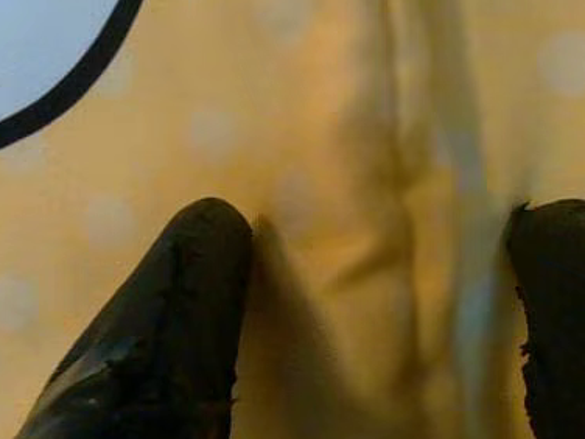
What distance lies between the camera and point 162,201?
0.367 ft

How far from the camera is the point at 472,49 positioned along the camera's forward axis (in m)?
0.099

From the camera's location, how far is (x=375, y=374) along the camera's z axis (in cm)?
9.7

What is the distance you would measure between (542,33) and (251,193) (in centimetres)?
5.5

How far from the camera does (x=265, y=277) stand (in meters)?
0.104

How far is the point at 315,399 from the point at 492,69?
59mm

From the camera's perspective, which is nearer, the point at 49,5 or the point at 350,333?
the point at 350,333

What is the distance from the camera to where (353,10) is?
0.098 meters

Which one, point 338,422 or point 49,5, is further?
point 49,5

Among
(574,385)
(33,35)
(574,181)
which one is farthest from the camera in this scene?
(33,35)

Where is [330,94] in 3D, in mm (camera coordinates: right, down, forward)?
(6, -20, 98)

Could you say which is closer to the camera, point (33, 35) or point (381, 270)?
point (381, 270)

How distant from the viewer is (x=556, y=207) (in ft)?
0.308

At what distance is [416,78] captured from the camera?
3.88 inches

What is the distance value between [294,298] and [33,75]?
67 mm

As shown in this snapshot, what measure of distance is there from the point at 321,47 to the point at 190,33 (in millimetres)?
26

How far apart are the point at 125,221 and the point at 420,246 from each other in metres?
0.052

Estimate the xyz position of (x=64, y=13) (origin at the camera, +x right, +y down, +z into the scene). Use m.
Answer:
(-0.044, -0.040, 0.122)

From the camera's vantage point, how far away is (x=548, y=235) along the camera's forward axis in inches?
3.47

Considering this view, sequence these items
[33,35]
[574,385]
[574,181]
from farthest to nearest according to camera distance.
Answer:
1. [33,35]
2. [574,181]
3. [574,385]

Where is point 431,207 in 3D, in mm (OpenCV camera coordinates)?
(22, -2, 98)

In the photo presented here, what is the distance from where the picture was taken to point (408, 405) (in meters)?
0.097

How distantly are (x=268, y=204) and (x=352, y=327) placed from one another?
24 millimetres
